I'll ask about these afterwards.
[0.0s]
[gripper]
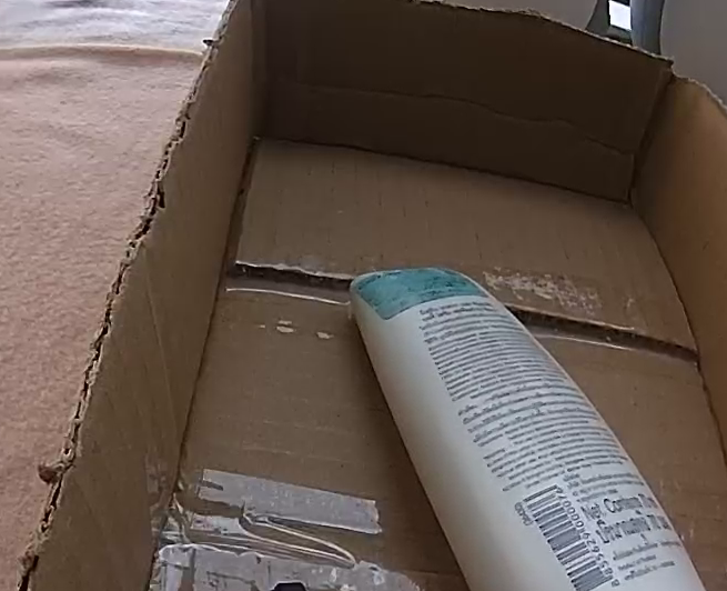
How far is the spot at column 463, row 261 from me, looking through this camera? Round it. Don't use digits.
Twenty-one centimetres.

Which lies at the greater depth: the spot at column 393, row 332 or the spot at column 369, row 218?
The spot at column 369, row 218.

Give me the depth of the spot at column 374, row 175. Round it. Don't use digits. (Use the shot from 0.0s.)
Twenty-four centimetres.

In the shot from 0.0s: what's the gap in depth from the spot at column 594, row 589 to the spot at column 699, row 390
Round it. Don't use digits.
Nine centimetres.

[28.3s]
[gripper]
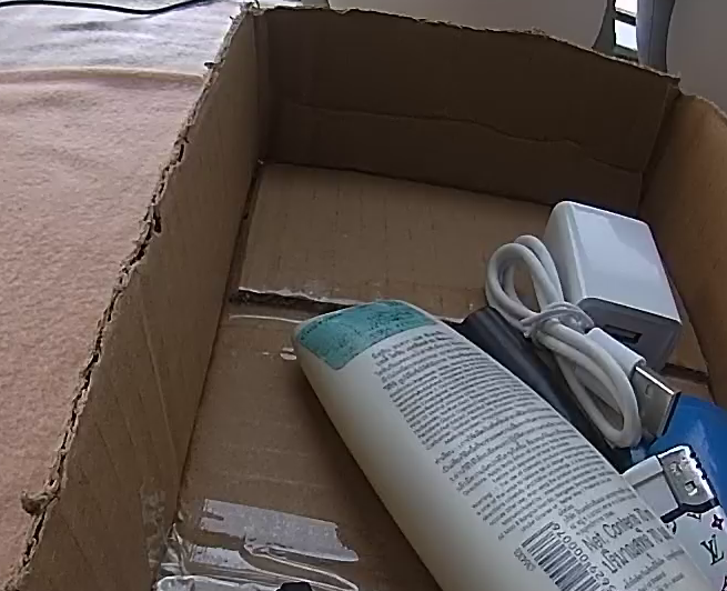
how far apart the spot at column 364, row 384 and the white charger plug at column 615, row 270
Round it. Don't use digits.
Nine centimetres.

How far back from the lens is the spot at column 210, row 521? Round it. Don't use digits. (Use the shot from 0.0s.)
Thirteen centimetres.

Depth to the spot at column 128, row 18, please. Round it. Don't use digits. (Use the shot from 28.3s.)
Thirty-nine centimetres.

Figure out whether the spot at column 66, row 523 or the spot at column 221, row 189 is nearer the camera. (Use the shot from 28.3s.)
The spot at column 66, row 523.

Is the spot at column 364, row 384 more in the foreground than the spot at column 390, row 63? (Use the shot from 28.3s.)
Yes.

